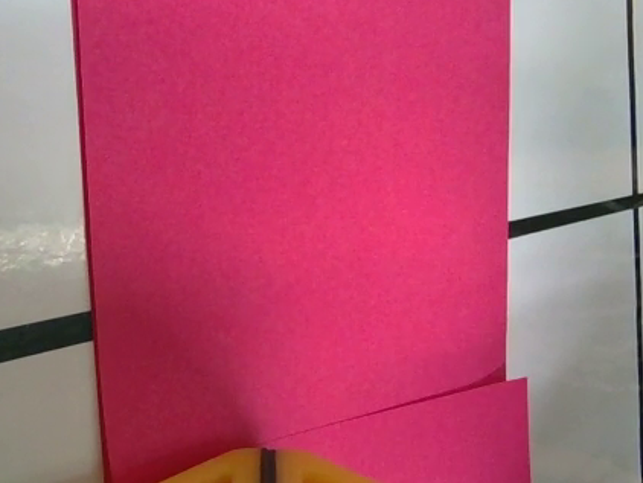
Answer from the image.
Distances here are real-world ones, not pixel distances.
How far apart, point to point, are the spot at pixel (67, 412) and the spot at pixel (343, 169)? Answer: Straight line: 6.0 cm.
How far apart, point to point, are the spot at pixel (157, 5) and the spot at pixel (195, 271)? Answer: Straight line: 3.8 cm.
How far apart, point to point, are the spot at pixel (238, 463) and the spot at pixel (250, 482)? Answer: Straight line: 0.6 cm.
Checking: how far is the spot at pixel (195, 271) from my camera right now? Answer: Depth: 8.7 cm.
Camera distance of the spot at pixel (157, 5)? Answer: I'd estimate 8.3 cm.
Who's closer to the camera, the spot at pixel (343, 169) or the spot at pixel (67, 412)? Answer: The spot at pixel (67, 412) is nearer the lens.
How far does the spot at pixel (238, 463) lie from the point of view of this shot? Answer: 8.3 cm or so.
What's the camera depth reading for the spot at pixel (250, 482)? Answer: Estimated at 7.8 cm.
